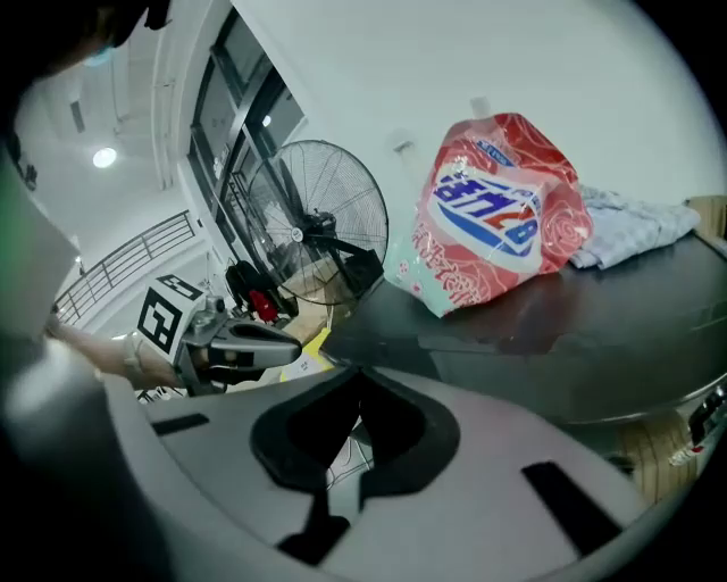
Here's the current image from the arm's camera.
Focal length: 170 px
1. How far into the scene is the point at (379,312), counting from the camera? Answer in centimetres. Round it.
~27 centimetres
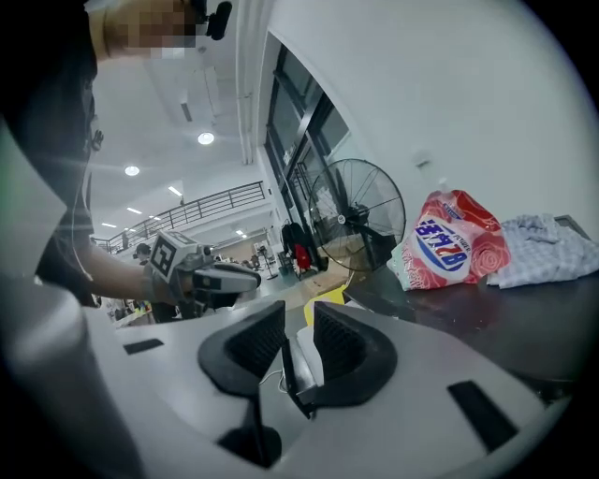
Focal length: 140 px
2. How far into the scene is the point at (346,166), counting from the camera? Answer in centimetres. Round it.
~84 centimetres
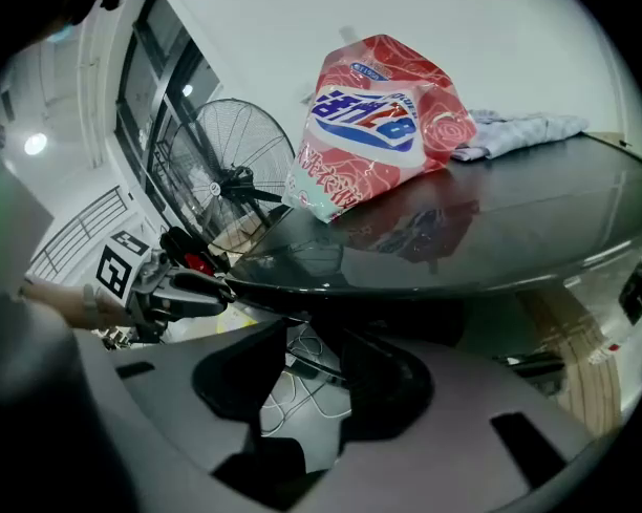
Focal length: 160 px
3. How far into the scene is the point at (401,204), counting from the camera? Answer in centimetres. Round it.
~13 centimetres
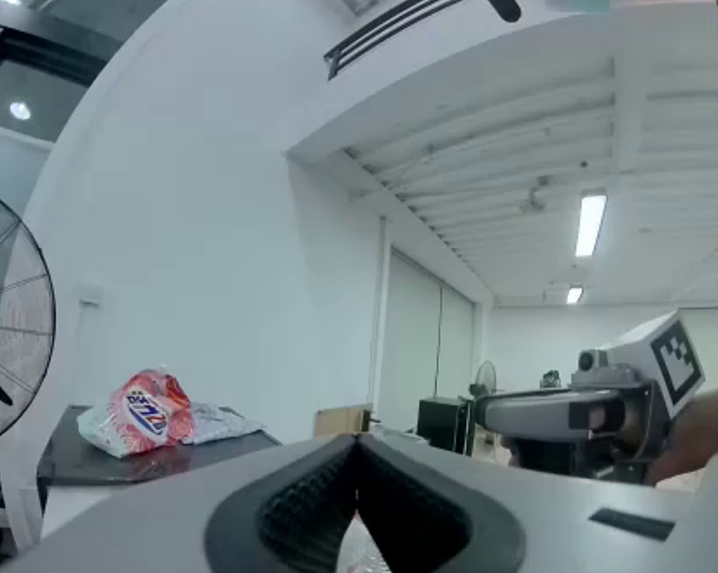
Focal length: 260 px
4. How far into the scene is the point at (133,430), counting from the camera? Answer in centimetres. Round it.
~43 centimetres
